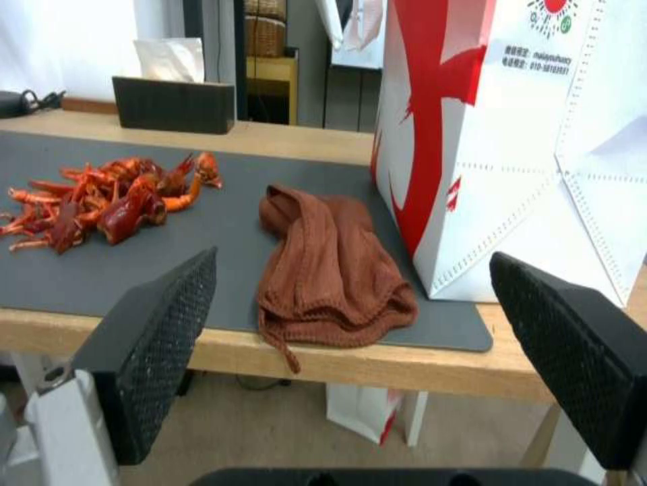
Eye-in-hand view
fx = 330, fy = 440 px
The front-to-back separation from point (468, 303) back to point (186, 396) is 82.5 centimeters.
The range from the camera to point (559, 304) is 8.9 centimeters.
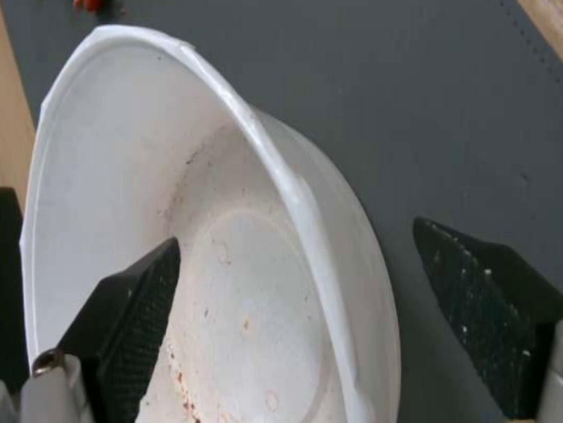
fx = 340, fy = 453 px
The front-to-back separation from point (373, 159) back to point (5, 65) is 31.6 centimeters.
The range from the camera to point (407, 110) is 17.0 centimeters.
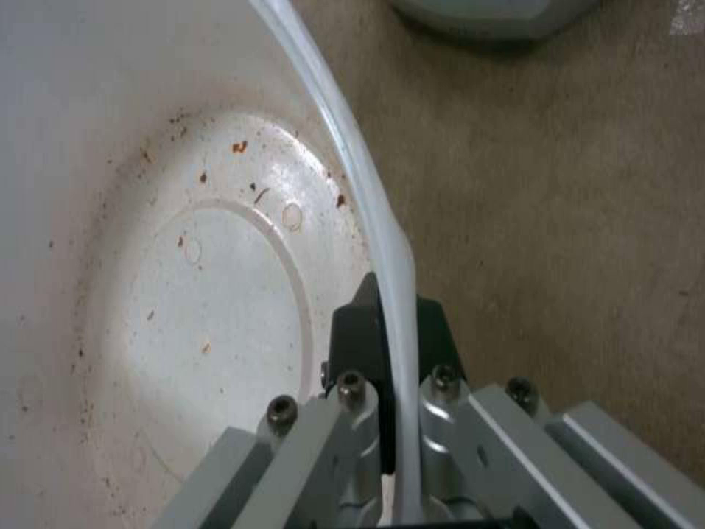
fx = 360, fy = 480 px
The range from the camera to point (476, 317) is 74.5 centimeters.
